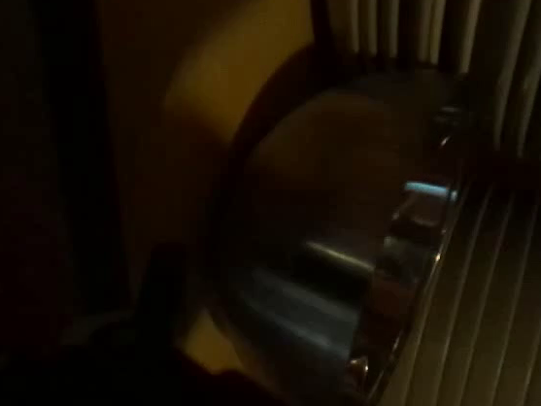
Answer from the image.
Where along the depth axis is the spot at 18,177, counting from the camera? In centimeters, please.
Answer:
roughly 14 centimeters
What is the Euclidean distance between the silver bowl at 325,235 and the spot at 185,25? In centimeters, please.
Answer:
roughly 7 centimeters
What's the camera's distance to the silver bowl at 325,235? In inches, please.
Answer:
roughly 8 inches
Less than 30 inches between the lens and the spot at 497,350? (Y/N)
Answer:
Y
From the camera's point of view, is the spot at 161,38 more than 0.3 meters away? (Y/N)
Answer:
N
